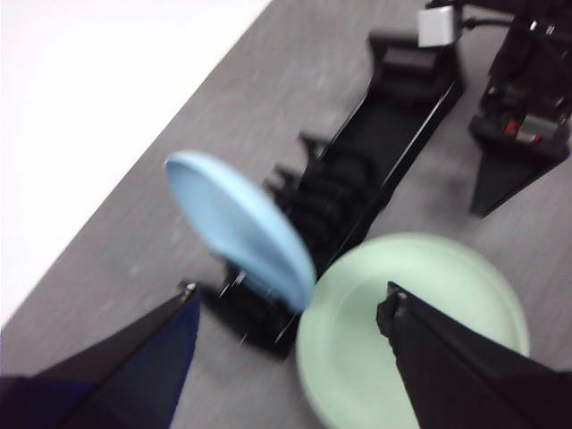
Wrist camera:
**Question:** green plate visible? (Y/N)
**Answer:** Y

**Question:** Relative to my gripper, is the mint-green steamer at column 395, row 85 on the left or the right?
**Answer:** I can't see the mint-green steamer here.

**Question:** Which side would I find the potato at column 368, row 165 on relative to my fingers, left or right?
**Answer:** I'd need a view that shows the potato, and this one doesn't.

